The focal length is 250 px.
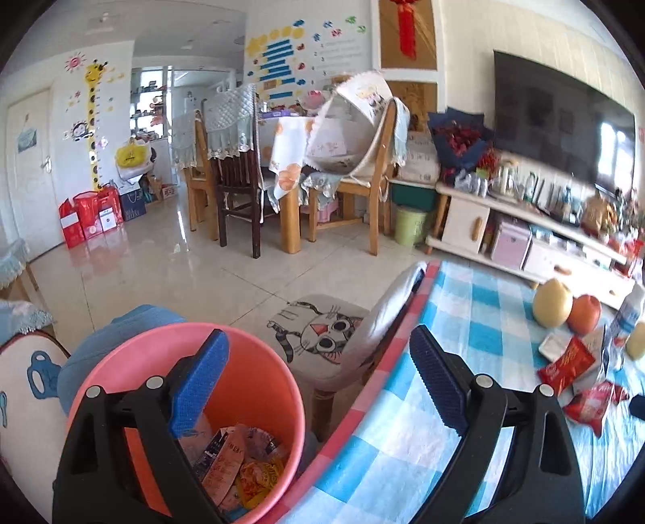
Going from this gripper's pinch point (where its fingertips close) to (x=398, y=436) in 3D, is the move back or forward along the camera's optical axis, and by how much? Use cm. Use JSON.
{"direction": "forward", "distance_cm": 3.9}

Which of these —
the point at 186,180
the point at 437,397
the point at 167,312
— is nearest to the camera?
the point at 437,397

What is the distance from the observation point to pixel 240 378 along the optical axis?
0.225m

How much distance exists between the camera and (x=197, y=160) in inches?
51.34

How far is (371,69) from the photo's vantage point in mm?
1384

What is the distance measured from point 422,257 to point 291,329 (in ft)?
3.720

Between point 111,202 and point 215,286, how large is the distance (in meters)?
1.969

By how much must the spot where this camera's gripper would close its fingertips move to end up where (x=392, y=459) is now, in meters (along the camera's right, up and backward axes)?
(0.061, -0.128, -0.020)

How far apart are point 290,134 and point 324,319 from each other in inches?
37.49

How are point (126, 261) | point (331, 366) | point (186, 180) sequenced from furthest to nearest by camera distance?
point (186, 180) > point (126, 261) > point (331, 366)

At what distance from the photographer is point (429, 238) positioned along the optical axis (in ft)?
4.597

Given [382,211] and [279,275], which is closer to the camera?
[279,275]

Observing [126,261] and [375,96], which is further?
[126,261]

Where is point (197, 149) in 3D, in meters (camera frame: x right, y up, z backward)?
(-0.742, 0.696, -1.265)

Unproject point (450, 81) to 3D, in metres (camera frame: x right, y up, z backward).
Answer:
(0.864, 1.192, -1.120)

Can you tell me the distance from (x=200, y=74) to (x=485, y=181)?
15.265 feet

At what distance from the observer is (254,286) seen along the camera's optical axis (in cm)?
116.6

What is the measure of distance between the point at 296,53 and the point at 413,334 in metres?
2.461

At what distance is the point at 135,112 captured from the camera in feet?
7.887

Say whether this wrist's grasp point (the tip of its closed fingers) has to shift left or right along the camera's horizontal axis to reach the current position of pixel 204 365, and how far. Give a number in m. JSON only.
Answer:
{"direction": "left", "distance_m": 0.044}

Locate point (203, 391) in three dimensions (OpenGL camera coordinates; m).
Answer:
(-0.044, -0.049, -0.078)

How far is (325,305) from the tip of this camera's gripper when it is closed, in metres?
0.508

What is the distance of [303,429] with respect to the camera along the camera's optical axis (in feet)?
0.453

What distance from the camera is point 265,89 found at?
196.9 cm

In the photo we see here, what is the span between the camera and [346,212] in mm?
1958

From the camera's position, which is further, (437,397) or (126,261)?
(126,261)

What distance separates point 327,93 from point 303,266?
0.967 meters
